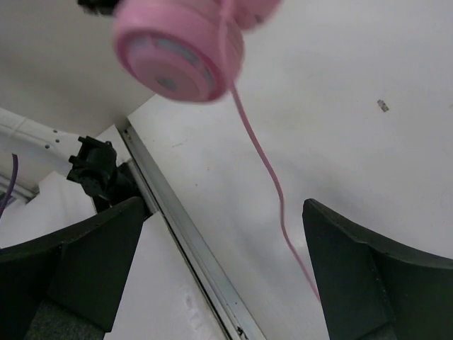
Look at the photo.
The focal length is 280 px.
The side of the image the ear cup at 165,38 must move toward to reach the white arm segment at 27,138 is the left.
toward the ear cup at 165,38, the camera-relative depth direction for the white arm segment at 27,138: closer
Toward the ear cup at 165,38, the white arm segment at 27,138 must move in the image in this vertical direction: up.
